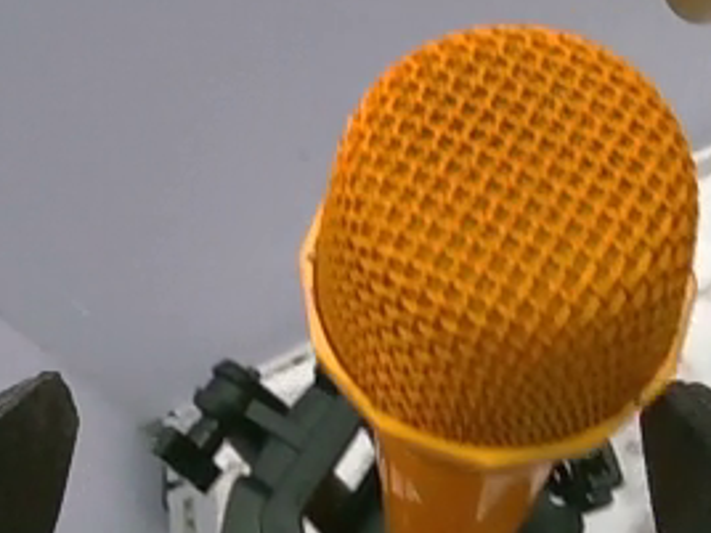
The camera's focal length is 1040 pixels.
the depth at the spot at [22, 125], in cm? Its depth is about 56.1 centimeters.
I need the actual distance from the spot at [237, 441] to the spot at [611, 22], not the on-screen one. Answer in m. They're about 0.376 meters apart.
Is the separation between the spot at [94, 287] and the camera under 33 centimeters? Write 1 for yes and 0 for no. 0
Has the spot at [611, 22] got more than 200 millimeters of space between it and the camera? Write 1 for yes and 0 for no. 1
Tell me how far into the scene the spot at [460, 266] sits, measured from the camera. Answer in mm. Roughly 111 millimeters from the viewpoint.
